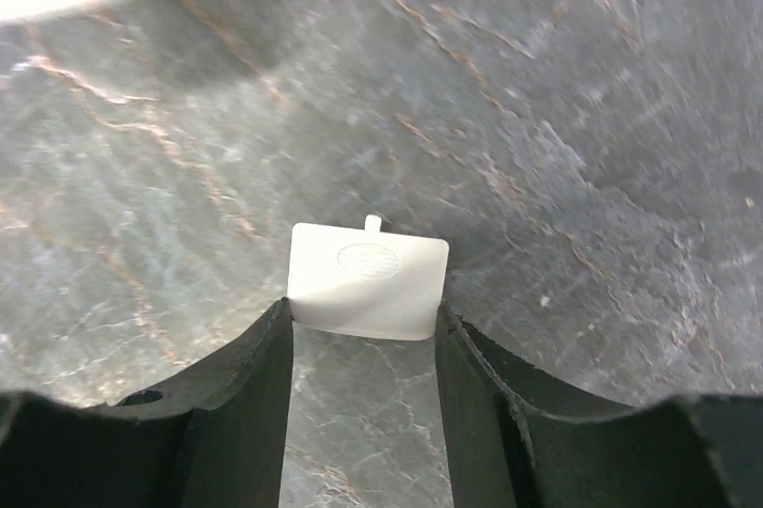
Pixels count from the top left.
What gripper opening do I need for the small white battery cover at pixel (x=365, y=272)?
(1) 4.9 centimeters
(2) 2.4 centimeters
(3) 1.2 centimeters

1

